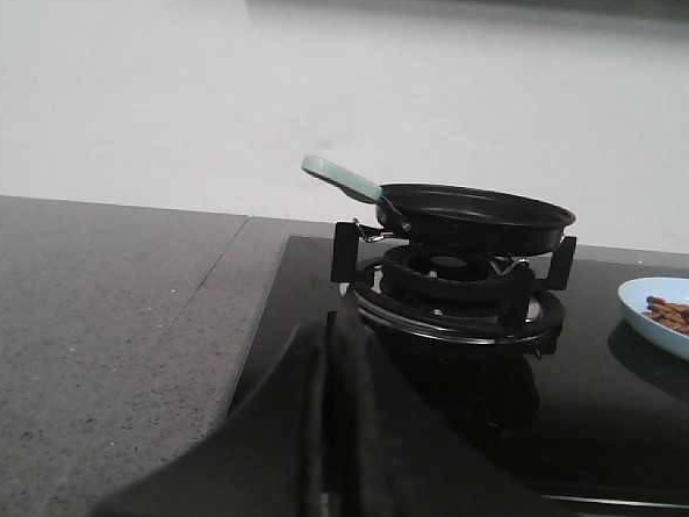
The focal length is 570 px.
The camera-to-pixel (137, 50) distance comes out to 67.9 centimetres.
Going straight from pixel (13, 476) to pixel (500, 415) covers 24.1 centimetres.
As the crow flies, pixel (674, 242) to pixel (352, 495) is 81.5 centimetres.
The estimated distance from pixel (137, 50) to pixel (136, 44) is 0.7 centimetres.
